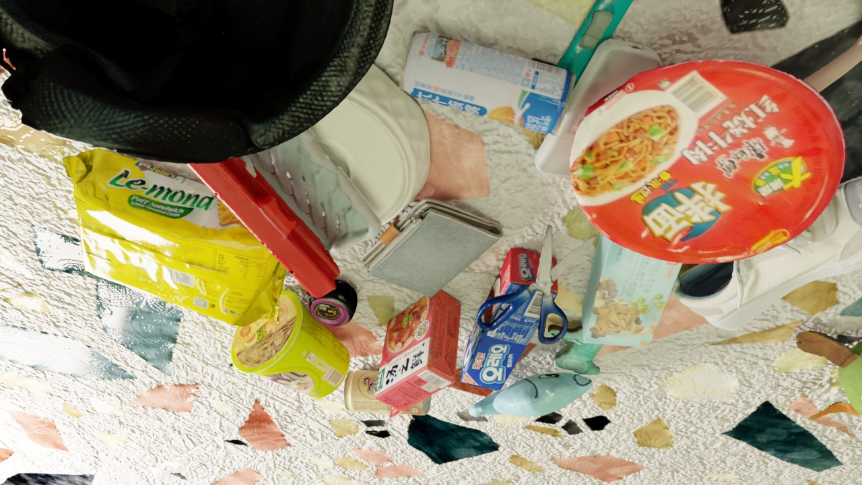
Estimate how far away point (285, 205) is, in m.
0.50
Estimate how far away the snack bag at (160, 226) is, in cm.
67.8
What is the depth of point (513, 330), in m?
0.70
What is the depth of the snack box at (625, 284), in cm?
66.0
